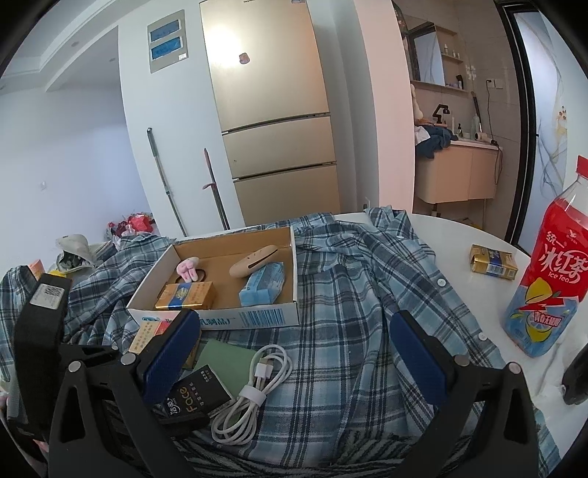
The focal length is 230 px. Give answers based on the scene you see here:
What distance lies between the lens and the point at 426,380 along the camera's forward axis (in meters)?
0.07

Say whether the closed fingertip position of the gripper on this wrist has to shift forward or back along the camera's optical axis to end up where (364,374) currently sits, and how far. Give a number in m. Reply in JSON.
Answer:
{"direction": "forward", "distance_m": 0.039}

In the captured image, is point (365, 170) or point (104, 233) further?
point (104, 233)

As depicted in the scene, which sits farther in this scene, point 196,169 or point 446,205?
point 446,205

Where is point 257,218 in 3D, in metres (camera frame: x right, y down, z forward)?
(-0.193, -0.142, 1.194)

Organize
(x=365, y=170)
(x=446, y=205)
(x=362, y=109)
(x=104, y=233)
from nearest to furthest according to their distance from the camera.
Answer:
1. (x=362, y=109)
2. (x=365, y=170)
3. (x=446, y=205)
4. (x=104, y=233)

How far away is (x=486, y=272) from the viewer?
250 millimetres

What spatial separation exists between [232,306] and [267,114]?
93.1cm

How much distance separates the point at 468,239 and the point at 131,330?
0.60m

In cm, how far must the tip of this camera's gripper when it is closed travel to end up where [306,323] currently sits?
14.0

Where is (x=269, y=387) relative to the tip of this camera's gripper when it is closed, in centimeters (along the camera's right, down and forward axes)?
(-2.3, 9.4, 4.8)

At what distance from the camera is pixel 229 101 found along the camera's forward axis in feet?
2.86

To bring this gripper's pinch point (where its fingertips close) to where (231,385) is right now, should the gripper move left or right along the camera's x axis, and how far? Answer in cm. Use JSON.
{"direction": "left", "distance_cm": 6.1}

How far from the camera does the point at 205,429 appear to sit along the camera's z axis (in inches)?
5.46

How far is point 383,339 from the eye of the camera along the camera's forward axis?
201 millimetres

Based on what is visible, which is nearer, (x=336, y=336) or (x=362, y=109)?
(x=336, y=336)

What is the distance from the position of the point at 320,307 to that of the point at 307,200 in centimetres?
92.5

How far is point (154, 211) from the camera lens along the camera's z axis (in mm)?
1661

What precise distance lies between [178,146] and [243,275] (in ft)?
5.13

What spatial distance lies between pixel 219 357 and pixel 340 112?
160.9 centimetres

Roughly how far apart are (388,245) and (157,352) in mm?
295

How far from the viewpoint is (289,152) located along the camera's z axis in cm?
101.4

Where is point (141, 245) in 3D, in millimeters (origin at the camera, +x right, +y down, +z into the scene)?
(-368, 1, 460)

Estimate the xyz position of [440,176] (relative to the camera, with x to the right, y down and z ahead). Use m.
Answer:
(0.908, -0.427, 1.132)

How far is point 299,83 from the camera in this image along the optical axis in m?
0.84

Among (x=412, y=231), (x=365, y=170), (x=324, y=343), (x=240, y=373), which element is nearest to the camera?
(x=240, y=373)

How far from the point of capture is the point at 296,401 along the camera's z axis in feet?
0.57
